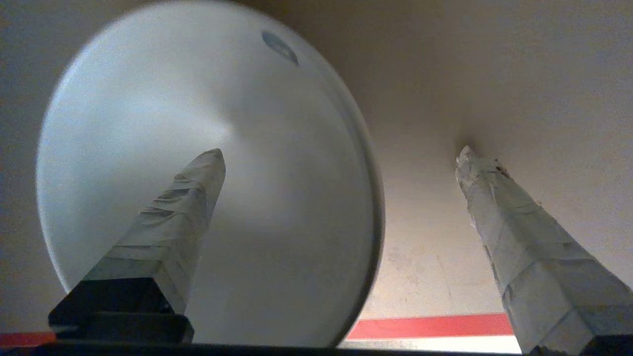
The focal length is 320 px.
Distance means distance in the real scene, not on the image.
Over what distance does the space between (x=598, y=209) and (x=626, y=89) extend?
0.143ft

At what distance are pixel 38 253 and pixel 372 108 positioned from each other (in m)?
0.232

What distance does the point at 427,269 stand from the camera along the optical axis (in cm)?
13.6

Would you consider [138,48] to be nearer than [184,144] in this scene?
Yes

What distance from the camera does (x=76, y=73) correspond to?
10.6 cm

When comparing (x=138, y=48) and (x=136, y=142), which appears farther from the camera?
(x=136, y=142)

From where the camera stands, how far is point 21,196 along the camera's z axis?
0.207 meters

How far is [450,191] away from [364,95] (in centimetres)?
5.4

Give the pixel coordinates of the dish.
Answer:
[276, 198]

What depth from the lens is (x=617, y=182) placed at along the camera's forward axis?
4.49 inches

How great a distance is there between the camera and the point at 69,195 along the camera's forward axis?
116 mm

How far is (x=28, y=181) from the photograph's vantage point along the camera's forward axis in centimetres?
20.3

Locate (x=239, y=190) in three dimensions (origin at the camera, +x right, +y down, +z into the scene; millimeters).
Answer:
(-35, 5, 141)

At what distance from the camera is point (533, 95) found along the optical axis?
0.391 feet

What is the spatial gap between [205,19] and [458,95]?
9.7 cm

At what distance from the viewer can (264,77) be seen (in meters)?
0.112

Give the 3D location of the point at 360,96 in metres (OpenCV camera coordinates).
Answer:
(0.019, -0.036, 0.138)

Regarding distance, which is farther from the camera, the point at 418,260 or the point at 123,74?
the point at 418,260
